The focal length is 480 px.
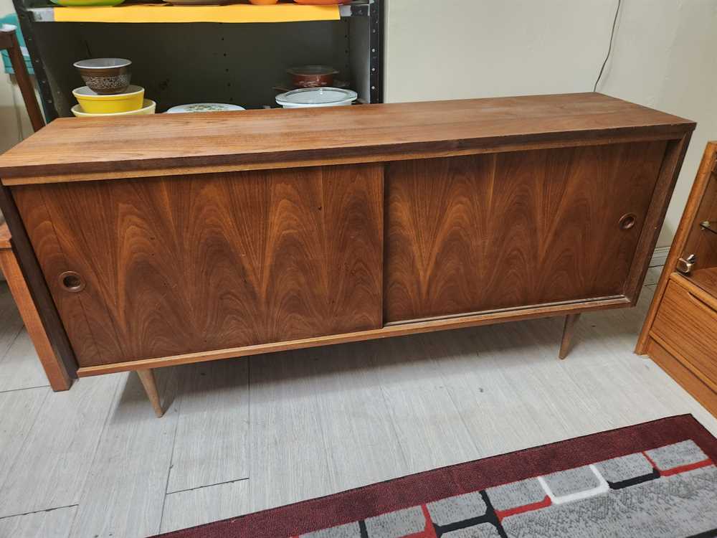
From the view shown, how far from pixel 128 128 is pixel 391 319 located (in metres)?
0.73

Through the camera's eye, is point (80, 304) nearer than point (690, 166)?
Yes

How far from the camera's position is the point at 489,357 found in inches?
55.5

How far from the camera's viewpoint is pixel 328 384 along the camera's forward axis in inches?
51.7

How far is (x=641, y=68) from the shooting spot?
1472 millimetres

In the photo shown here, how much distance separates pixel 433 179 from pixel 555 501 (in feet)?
2.37

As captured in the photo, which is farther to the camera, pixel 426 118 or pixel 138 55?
pixel 138 55

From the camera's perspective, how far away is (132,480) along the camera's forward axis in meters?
1.06

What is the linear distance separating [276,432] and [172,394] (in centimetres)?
33

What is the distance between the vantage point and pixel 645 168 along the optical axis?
3.56ft

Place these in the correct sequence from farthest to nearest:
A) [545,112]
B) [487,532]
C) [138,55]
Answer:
[138,55]
[545,112]
[487,532]

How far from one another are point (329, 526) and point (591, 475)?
583 millimetres

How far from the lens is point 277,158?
89 centimetres

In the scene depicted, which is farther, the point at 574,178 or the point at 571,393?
the point at 571,393

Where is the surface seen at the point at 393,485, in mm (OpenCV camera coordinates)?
(76, 471, 1039)

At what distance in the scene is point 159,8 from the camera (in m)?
1.13

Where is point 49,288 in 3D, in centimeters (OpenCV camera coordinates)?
(-60, 4, 93)

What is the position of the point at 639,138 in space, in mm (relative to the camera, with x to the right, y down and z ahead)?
(602, -281, 1023)

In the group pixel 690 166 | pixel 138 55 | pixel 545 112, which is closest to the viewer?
pixel 545 112

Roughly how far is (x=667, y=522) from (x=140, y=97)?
5.08 ft

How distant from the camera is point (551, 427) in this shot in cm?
117

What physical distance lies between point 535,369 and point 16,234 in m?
1.27

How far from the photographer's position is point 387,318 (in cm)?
117
